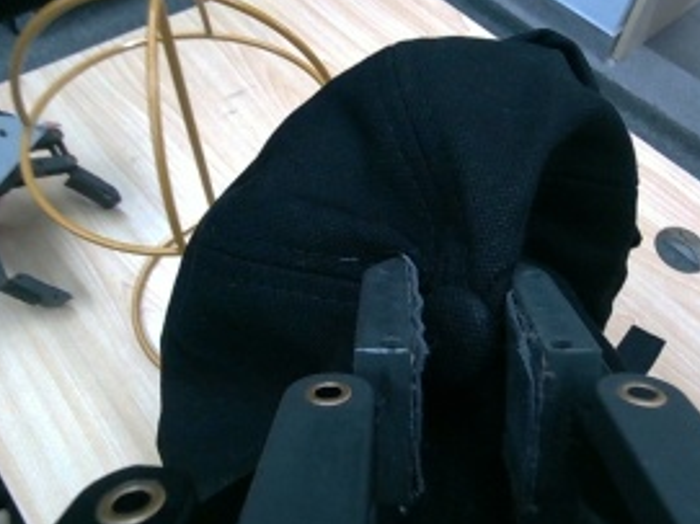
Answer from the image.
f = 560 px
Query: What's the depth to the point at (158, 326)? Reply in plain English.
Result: 0.435 meters, roughly.
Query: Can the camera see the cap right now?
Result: Yes.
